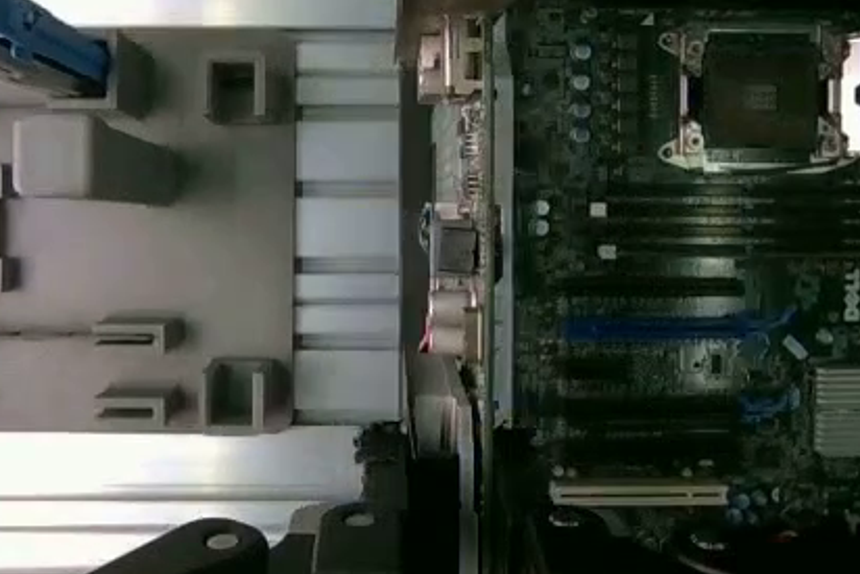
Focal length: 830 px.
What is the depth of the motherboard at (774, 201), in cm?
42.1
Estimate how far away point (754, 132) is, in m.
0.411
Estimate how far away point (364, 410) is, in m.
0.427
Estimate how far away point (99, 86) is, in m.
0.386
